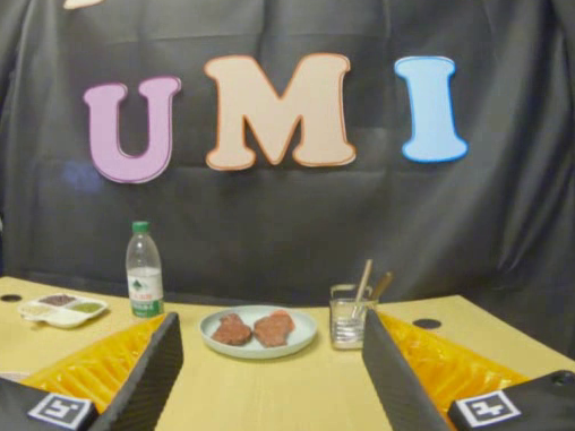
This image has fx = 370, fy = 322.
How much is the distance from the surface at x=323, y=32 to the surface at x=52, y=48 in meters? Just the number. 0.941
Who is nearer to the camera, the surface at x=226, y=398 or the surface at x=568, y=328? surface at x=226, y=398
Taking depth into account, what's the distance between the wooden table at x=251, y=408 and the surface at x=226, y=398 in meters? Just the number. 0.043
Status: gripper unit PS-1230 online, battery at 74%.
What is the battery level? The battery is at 74%.
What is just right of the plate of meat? It is a clear container with utensils standing in it.
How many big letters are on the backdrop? There are three big letters in full view on the backdrop.
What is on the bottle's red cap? The bottle's cap is green, not red, and nothing is resting on it.
Which is further off, the wooden table at x=251, y=408 or the surface at x=52, y=48? surface at x=52, y=48
